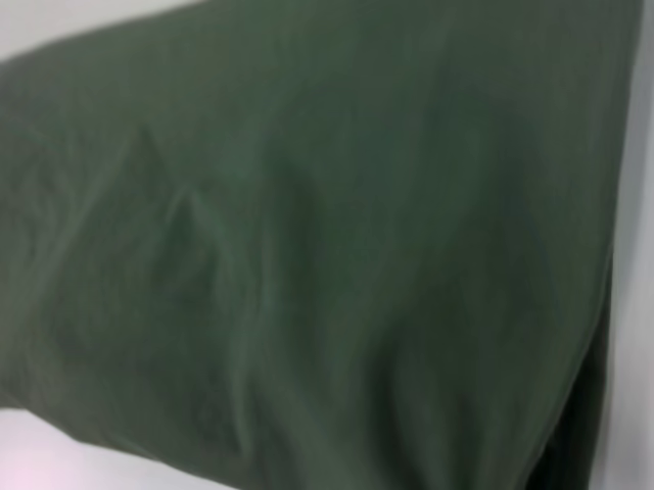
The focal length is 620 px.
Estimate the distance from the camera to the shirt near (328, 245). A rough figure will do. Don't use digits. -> two hundred thirty-four millimetres
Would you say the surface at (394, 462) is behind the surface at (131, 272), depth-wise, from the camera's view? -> no
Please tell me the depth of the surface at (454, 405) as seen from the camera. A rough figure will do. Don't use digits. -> two hundred nine millimetres
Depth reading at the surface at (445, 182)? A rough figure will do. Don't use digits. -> two hundred eighteen millimetres
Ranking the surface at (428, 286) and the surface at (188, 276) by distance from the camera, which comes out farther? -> the surface at (188, 276)
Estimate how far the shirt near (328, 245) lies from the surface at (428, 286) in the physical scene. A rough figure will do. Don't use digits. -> forty-two millimetres
